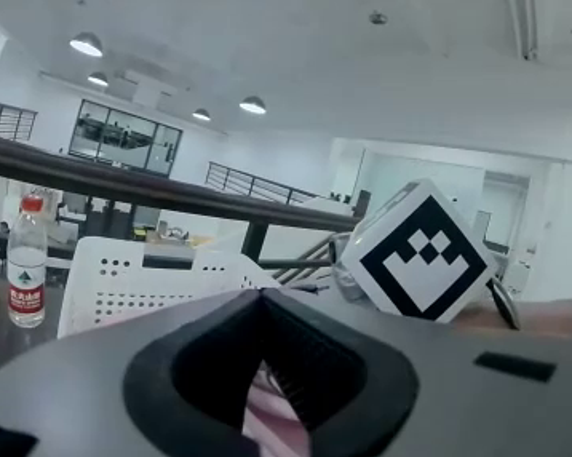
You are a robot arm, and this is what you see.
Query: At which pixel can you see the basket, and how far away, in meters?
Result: (155, 282), 0.33 m
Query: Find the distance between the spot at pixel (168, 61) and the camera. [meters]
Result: 3.78 m
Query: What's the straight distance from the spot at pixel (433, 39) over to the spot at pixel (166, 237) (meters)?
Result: 6.79 m
